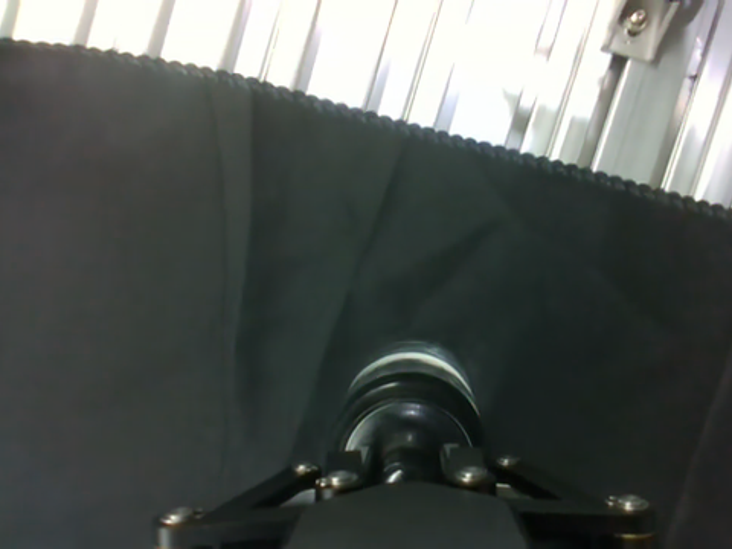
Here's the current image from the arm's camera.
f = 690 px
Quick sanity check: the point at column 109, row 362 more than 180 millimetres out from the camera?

yes

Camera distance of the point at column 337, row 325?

373 millimetres

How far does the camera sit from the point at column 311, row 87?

367 millimetres

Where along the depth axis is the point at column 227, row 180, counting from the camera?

372 millimetres

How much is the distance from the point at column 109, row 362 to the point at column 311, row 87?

184 millimetres

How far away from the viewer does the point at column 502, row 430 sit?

368 millimetres

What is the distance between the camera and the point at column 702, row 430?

358 millimetres

